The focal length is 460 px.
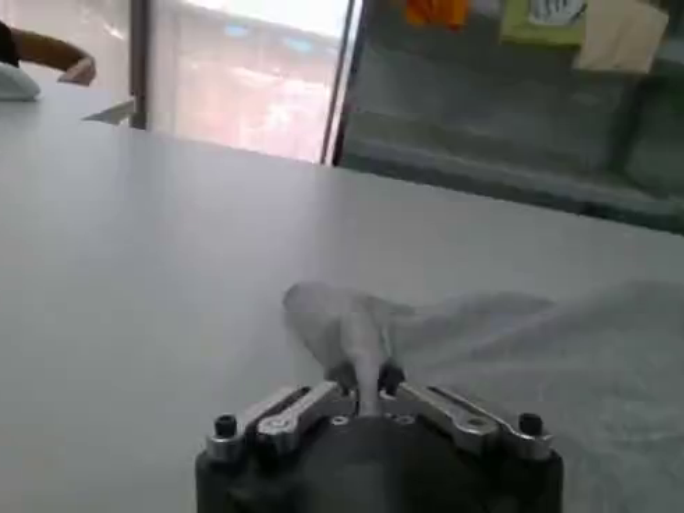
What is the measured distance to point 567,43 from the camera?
1.041 metres

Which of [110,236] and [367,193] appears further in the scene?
[367,193]

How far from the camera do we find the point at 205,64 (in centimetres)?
162.0

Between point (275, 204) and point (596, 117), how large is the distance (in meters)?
1.436

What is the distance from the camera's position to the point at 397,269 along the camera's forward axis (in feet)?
1.222

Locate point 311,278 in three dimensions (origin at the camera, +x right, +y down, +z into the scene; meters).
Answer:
(-0.022, 0.016, 0.330)

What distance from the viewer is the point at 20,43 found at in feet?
4.761

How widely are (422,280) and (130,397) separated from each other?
23.2cm

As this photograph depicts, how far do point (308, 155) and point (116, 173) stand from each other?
1334mm

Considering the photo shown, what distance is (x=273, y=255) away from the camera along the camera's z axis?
35.0 centimetres

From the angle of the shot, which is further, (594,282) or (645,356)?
(594,282)

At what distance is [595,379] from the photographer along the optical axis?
0.765 feet

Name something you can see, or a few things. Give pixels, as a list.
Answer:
- grey cloth (362, 335)

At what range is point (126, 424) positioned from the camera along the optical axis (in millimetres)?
185

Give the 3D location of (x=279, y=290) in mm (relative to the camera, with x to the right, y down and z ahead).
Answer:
(-42, 23, 305)

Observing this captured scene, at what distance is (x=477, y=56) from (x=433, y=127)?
9.48 inches

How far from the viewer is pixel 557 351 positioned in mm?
251
